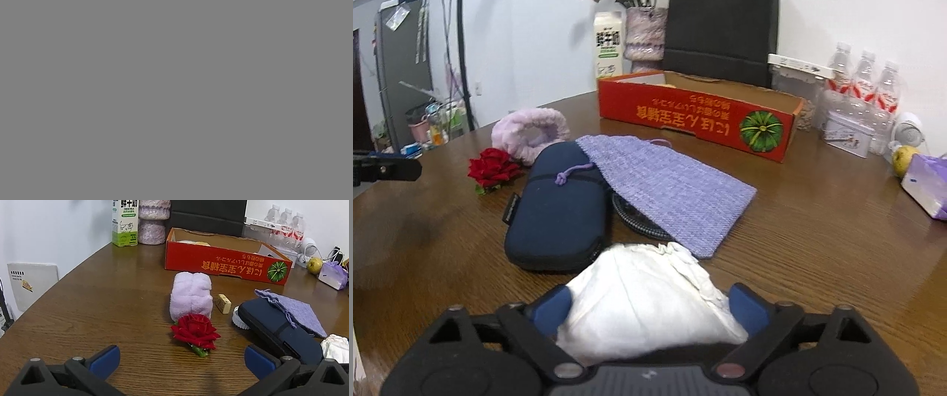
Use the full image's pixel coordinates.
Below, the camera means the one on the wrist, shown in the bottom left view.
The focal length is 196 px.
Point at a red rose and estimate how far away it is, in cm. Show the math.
Location: (195, 330)
Opposite edges: (177, 322), (218, 338)
Apparent span = √((218 - 177)² + (338 - 322)²) = 44 px
True span ≈ 5.4 cm
Distance = focal length · true span / apparent span = 196 · 5.4 / 44 = 24.1 cm
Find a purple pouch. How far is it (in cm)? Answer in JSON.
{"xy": [296, 308], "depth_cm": 31.7}
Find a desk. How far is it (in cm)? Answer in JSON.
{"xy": [91, 307], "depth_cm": 29.6}
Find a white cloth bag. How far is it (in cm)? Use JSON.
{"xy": [341, 348], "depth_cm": 21.1}
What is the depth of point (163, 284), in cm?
39.7
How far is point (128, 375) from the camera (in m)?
0.192
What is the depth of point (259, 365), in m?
0.113
